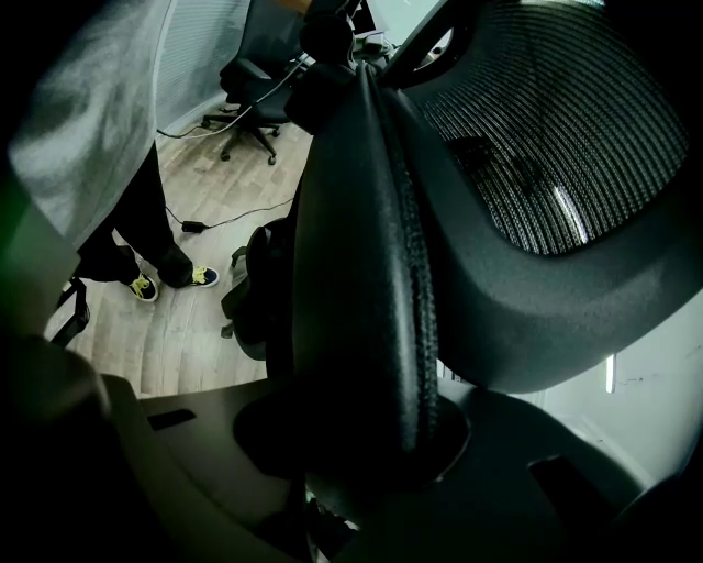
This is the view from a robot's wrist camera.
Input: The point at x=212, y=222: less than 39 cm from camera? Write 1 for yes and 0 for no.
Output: 0
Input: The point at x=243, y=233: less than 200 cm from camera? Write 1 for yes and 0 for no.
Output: 1
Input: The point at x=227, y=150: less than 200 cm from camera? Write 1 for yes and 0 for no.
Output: 1
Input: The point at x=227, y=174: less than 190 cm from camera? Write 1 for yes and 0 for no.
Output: 1
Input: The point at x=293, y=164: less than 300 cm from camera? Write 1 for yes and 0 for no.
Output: 1
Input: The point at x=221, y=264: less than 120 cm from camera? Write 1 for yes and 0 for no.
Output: 1
